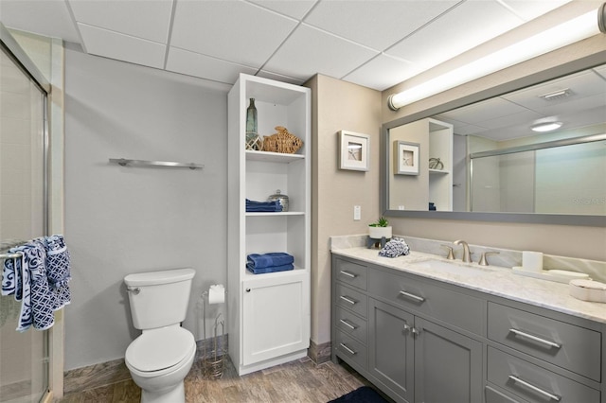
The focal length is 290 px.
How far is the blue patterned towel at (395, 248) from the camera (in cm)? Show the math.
Edges: (378, 254), (409, 248)
Physical size ≈ 23.1 cm
Apparent size = √((409 - 378)² + (254 - 248)²) = 32 px
Distance from the camera = focal length · physical size / apparent size = 290 · 23.1 / 32 = 209.3 cm
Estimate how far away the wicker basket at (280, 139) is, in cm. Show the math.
Edges: (262, 138), (303, 143)
Physical size ≈ 32.9 cm
Apparent size = √((303 - 262)² + (143 - 138)²) = 41 px
Distance from the camera = focal length · physical size / apparent size = 290 · 32.9 / 41 = 232.7 cm
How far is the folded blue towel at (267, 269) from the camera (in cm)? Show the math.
Edges: (247, 269), (293, 269)
Physical size ≈ 37.1 cm
Apparent size = 293 - 247 = 46 px
Distance from the camera = focal length · physical size / apparent size = 290 · 37.1 / 46 = 233.9 cm
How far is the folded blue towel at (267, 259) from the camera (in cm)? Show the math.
Edges: (247, 261), (294, 258)
Physical size ≈ 37.5 cm
Apparent size = √((294 - 247)² + (261 - 258)²) = 47 px
Distance from the camera = focal length · physical size / apparent size = 290 · 37.5 / 47 = 231.4 cm
